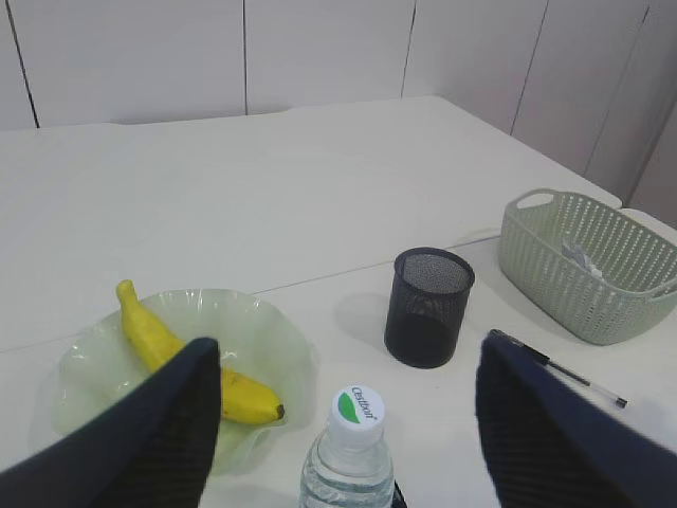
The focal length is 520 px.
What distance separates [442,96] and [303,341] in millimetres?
991

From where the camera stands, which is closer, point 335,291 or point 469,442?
point 469,442

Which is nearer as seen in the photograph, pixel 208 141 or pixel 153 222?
pixel 153 222

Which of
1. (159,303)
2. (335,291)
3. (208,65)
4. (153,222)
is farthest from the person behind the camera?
(208,65)

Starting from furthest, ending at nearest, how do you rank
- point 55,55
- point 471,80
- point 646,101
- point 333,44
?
point 646,101 → point 471,80 → point 333,44 → point 55,55

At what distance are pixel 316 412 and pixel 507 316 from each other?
27.5cm

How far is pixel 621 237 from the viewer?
2.258 ft

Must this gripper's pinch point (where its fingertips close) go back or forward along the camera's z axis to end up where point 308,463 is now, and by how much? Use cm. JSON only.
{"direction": "forward", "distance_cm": 20.4}

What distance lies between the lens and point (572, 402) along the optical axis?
0.289ft

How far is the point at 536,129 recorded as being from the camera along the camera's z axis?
1549mm

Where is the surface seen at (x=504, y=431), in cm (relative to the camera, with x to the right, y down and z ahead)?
(3.2, 3.8, 10.3)

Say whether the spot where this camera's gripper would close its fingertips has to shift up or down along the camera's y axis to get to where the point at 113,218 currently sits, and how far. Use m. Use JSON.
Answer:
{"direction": "up", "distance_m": 0.057}

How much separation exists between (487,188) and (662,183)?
1.259 m

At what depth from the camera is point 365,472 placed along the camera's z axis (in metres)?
0.304

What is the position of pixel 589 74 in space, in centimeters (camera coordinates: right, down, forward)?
(72.3, -46.6, 151.5)

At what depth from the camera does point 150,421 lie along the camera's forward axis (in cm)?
8.3

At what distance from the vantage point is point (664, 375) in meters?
0.579

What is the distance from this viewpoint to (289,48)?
109.5 cm

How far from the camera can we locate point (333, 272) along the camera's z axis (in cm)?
68.9

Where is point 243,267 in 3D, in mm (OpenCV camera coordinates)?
(-126, 41, 685)

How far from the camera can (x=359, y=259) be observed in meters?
0.718

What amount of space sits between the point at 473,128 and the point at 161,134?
0.659 metres

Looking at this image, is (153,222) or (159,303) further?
(153,222)

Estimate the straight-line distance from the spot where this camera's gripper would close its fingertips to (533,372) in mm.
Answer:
41

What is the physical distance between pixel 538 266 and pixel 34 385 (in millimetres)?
559

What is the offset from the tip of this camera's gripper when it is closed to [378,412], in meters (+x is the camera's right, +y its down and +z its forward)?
(0.020, 0.067, 0.172)

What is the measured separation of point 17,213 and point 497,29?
3.652ft
